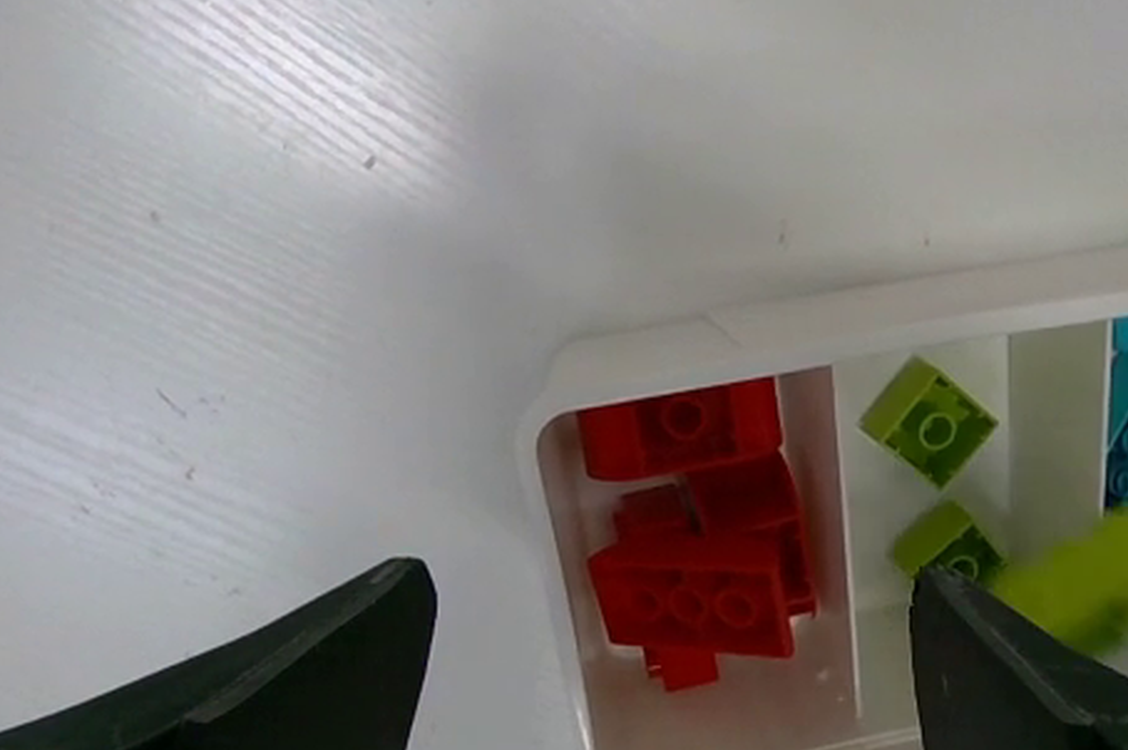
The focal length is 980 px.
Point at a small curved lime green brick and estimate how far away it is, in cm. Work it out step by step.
Pixel: (925, 415)
Edges: (885, 387), (970, 455)
Span in the image = sqrt((970 - 885)^2 + (455 - 387)^2) = 109 px
Real span ≈ 3.8 cm
Distance from the camera = focal length * real span / span in the image = 980 * 3.8 / 109 = 34.2 cm
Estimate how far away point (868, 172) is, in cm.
32.6
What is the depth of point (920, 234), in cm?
33.8
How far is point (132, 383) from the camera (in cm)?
30.1
